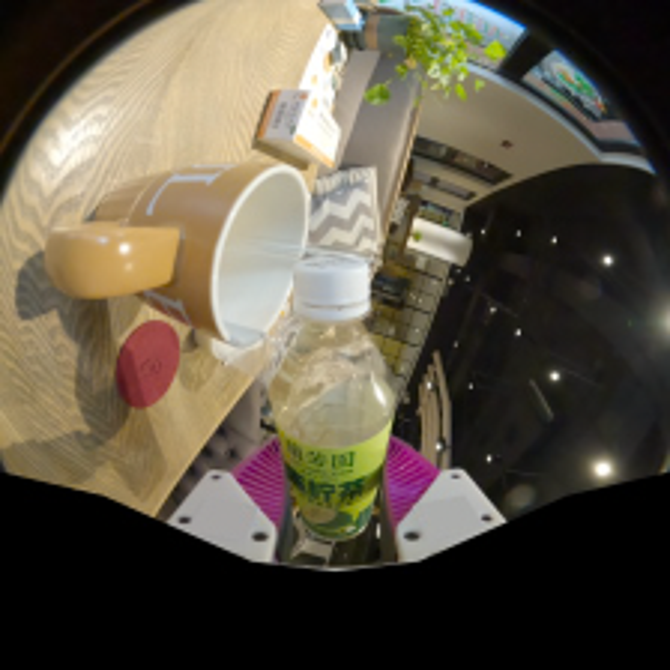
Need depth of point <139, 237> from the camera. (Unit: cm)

Approximately 5.8 centimetres

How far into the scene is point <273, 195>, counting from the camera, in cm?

Approximately 12.1 centimetres

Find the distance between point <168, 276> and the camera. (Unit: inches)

Approximately 3.0 inches

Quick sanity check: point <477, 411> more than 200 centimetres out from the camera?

Yes

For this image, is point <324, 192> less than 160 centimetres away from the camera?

Yes

